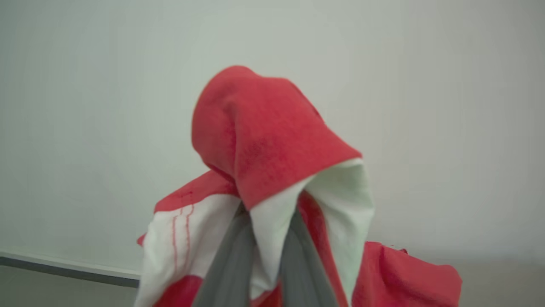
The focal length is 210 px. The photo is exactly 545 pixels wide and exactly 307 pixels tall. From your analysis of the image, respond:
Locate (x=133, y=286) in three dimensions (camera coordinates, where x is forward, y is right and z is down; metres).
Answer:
(0.650, -0.445, 0.372)

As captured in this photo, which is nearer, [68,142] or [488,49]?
[488,49]

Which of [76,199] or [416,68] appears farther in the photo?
[76,199]

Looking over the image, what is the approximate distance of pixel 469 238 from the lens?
579 millimetres

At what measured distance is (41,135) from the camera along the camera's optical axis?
501 millimetres

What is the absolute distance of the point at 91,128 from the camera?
49.6cm

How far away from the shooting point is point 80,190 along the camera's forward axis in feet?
1.80

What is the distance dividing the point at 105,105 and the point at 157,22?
0.23 metres

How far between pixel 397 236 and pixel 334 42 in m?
0.53

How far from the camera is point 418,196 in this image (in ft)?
1.77

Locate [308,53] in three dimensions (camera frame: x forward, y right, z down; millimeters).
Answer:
(444, 80, -253)

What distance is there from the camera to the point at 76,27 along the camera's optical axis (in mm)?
429

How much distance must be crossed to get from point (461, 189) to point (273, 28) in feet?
2.03

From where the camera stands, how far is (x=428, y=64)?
0.44m

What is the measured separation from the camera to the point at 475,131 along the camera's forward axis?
1.588 ft

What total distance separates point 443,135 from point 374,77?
0.743 ft

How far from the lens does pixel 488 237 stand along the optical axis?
0.58 m

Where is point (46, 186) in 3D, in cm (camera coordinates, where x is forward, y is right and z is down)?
(54.5, -62.2, 4.4)

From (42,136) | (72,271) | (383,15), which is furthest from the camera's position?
(72,271)

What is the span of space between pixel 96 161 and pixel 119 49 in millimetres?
281

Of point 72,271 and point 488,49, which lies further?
point 72,271

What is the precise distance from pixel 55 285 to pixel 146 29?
81.1cm

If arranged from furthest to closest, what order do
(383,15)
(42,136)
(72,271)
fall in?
(72,271)
(42,136)
(383,15)
